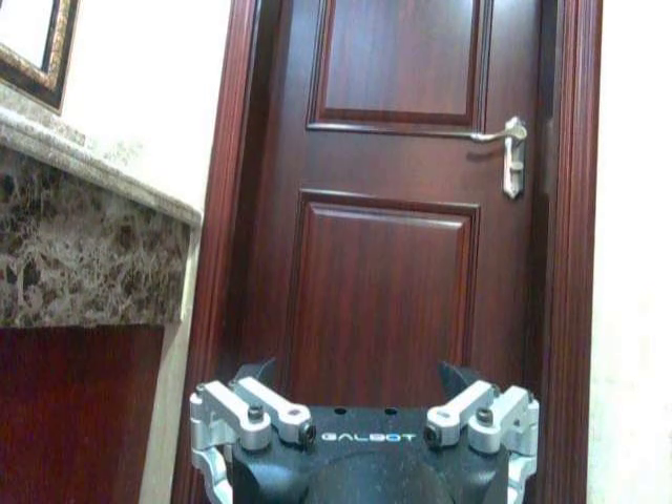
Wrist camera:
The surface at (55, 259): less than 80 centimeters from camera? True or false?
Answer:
true
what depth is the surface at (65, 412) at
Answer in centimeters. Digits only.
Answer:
56.7
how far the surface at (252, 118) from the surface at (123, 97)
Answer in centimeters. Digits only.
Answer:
36.9
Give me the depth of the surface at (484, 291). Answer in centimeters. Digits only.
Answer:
76.0
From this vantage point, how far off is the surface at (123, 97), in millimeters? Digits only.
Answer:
884
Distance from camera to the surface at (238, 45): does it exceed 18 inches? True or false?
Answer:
true
